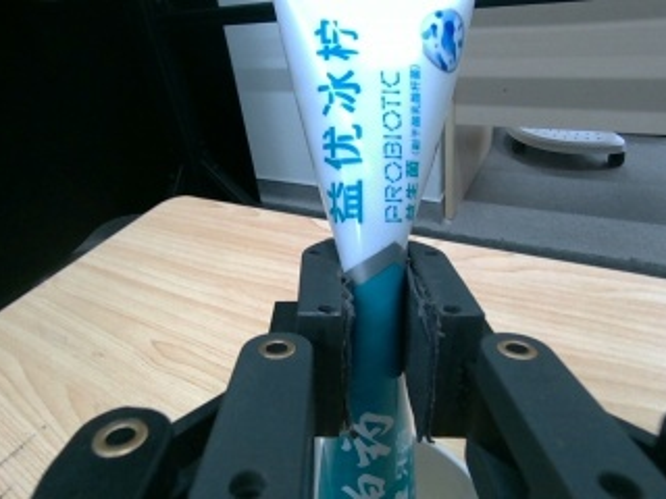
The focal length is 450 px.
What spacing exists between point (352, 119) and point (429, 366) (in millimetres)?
46

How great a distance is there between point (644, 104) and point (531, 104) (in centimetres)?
25.2

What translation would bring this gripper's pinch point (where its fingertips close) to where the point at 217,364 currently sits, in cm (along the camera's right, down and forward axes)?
(-8.4, 7.0, 18.5)

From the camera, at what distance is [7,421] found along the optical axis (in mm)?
282

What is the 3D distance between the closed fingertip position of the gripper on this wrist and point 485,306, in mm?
221

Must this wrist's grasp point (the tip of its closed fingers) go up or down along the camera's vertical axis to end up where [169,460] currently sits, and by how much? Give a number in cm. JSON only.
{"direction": "down", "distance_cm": 2.0}

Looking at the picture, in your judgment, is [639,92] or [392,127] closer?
[392,127]

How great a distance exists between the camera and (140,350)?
317 millimetres

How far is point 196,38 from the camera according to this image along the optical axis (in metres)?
1.210

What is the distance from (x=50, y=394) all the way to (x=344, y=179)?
0.301 metres

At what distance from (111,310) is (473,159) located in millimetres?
1500

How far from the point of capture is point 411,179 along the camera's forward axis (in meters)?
0.086

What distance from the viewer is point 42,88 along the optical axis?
110.7 centimetres

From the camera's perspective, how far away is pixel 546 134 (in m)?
1.665

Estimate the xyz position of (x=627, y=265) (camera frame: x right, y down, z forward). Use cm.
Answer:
(78.7, 4.2, 120.7)

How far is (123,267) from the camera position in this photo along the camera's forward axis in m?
0.408

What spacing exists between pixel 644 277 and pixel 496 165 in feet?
5.117

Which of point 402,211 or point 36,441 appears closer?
point 402,211

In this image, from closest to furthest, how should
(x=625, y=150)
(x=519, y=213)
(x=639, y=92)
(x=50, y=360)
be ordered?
(x=50, y=360) < (x=639, y=92) < (x=519, y=213) < (x=625, y=150)

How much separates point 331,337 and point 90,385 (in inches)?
11.13

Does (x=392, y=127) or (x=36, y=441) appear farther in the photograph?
(x=36, y=441)

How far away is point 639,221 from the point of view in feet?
4.445

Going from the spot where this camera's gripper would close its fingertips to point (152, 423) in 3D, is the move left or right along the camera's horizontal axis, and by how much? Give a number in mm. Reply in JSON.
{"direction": "left", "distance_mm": 32}

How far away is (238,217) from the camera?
1.496 feet

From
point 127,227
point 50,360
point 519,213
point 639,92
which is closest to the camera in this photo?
point 50,360

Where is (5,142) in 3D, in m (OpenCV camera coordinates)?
(-0.782, -0.256, 1.065)

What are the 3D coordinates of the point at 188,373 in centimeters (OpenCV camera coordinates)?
(-9.4, 8.1, 29.4)
